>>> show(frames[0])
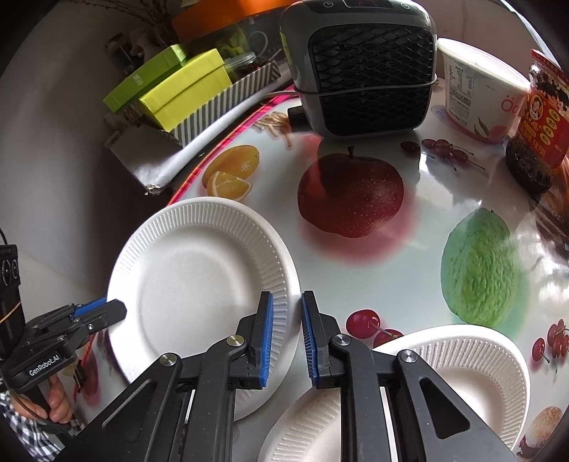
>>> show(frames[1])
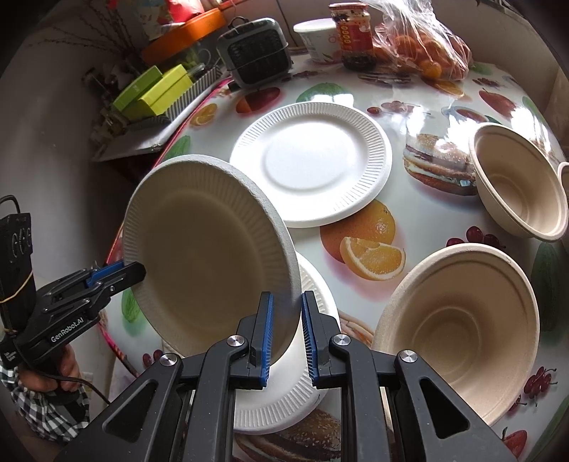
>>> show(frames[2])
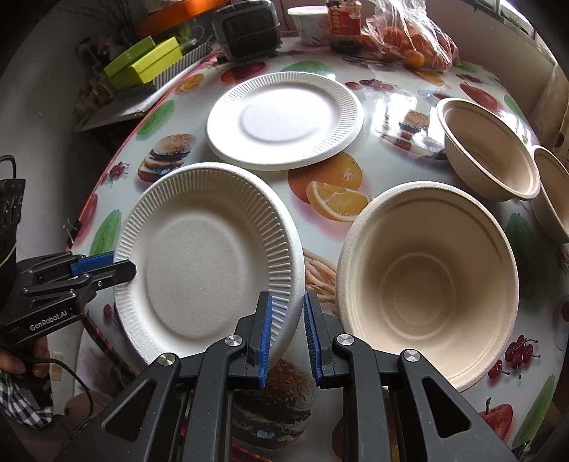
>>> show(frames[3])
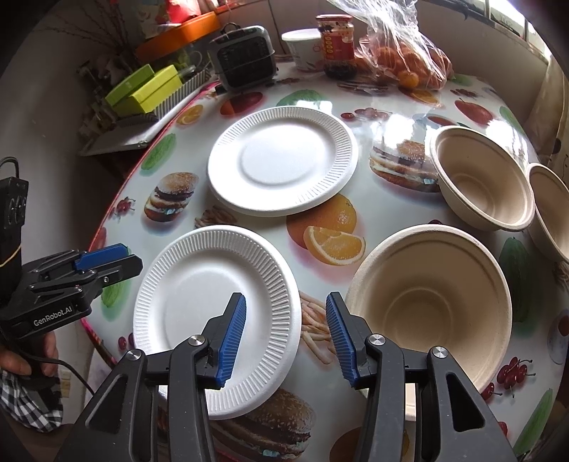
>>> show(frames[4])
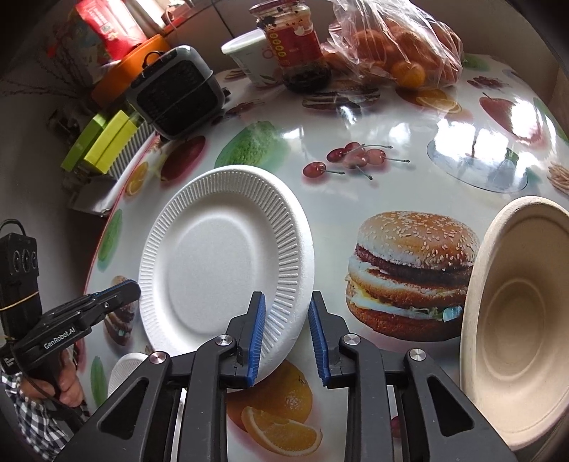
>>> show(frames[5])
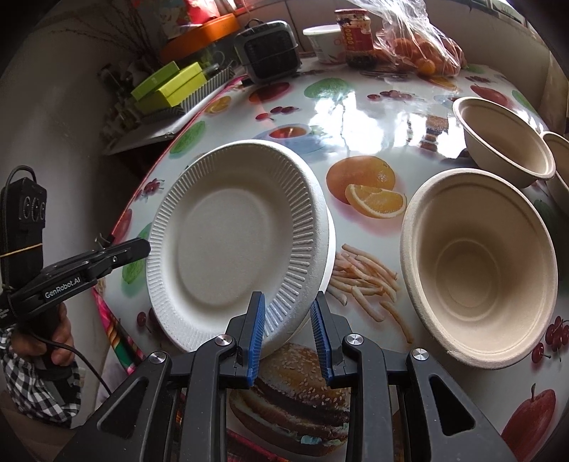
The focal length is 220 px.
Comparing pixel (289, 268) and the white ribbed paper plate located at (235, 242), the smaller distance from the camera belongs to pixel (289, 268).
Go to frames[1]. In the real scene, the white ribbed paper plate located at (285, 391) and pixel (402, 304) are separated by 10.4 cm, point to point.
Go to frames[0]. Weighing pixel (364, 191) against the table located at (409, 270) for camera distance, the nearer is the table located at (409, 270).
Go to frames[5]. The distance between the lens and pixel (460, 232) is 12.7 cm.
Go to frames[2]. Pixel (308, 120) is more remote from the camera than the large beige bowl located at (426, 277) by 7.5 cm.
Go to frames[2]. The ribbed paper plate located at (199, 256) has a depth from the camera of 16.0 cm.
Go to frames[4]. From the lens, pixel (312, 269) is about 11.9 cm away.
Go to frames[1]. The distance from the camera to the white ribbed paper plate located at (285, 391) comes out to 13.6 cm.
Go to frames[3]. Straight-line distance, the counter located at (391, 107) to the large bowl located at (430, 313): 29.0 cm.
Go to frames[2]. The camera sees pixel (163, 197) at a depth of 16.2 cm.
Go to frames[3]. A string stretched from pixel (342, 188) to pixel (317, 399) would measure 19.3 cm.
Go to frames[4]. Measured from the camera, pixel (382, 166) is 15.2 cm away.
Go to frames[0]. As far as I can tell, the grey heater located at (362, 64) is 10.2 cm from the camera.
